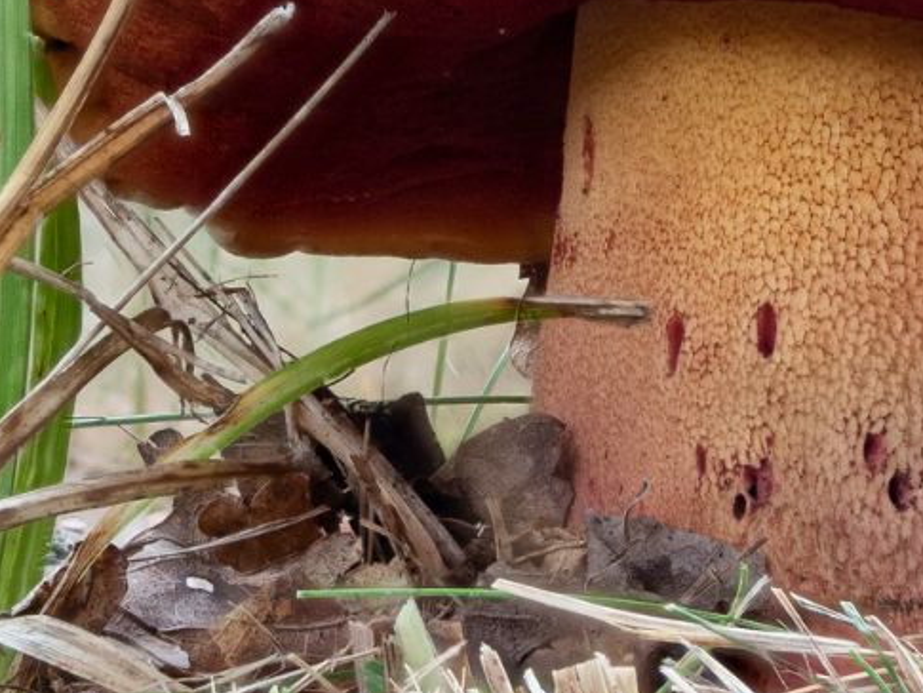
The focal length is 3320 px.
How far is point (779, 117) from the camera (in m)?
0.340
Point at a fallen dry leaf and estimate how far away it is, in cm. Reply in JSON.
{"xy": [244, 581], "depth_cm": 33.3}
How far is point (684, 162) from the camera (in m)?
0.344
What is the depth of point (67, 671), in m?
0.303
